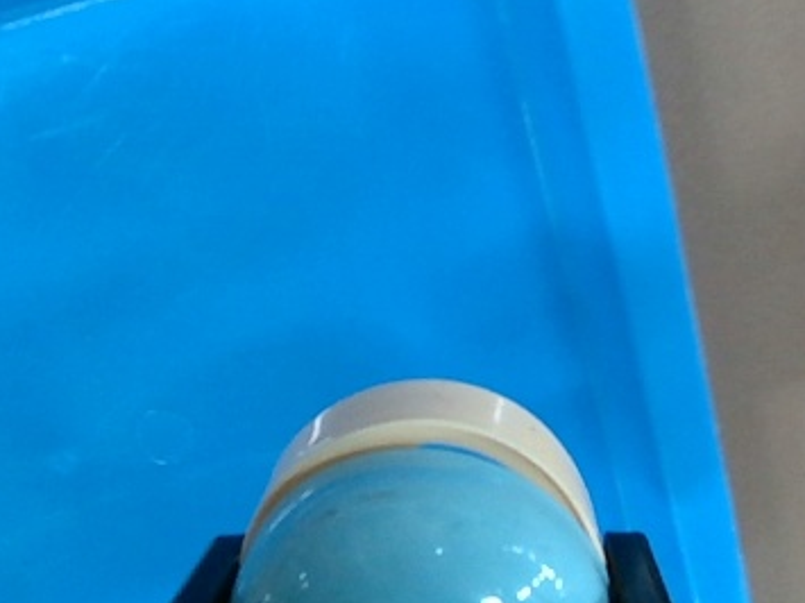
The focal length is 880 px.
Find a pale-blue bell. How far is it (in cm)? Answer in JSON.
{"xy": [418, 599], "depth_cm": 11.8}
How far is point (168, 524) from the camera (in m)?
0.24
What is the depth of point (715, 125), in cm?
20.8
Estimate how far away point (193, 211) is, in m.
0.21
